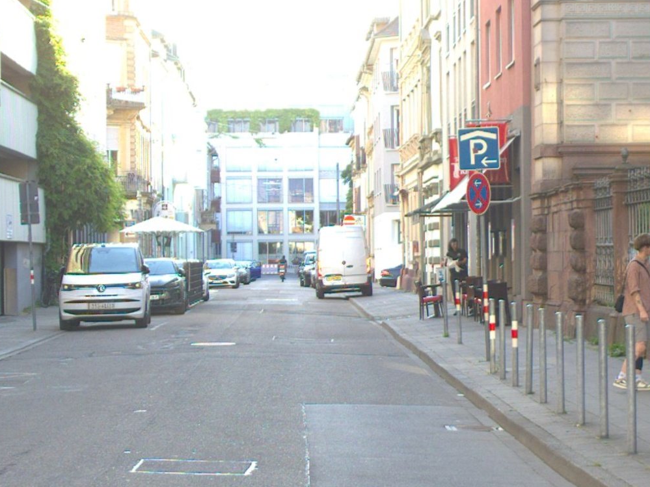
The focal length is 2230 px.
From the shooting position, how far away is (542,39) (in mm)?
42224

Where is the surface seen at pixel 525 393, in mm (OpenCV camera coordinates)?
(2183, 1626, 24266)

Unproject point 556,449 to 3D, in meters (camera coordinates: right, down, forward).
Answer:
(1.90, 1.68, 18.26)

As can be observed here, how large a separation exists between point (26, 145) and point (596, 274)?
2591 centimetres

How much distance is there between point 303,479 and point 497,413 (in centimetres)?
742

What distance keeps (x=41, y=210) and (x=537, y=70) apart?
20053 mm

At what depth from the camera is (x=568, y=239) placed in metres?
39.8

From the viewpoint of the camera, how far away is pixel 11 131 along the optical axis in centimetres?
5351

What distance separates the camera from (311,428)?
20.6 metres

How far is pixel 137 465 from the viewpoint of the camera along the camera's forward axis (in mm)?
16632

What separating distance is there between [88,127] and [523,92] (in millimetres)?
22584

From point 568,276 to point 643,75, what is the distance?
12.6 feet

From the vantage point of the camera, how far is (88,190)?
65.1 meters

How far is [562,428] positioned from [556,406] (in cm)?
258

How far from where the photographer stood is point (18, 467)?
1674cm

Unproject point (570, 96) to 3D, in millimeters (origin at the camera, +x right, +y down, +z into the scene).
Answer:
(4441, -2643, 40368)

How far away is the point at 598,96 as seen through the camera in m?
40.1

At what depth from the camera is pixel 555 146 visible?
137 ft
